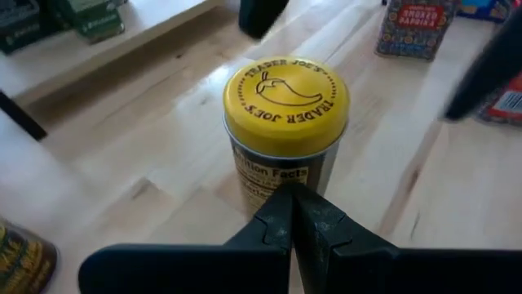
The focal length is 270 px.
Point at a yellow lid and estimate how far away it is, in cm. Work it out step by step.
Position in the image: (287, 97)
Opposite edges: (224, 106), (348, 106)
Size in the image = 348 - 224 = 124 px
Real size ≈ 4.5 cm
Distance = focal length · real size / size in the image = 270 · 4.5 / 124 = 9.8 cm
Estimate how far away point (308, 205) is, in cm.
8.2
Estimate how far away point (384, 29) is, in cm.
28.8
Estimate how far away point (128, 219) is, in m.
0.188
